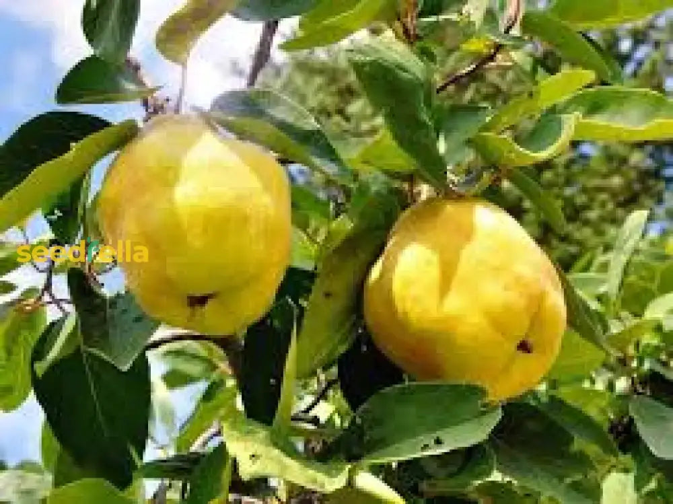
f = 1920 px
Is the yellow quince fruit at (198,225) small enough across to fit a 12 cm opening?
yes
Would you mind estimating how wide the thin twig at (262,51) is?
about 0.7 cm
Distance between the green leaf at (344,282) and the thin twig at (262,51) please
about 13.2 cm
Please estimate the real-world length of the green leaf at (344,282), taking its longest visible dimension.
about 9.0 cm
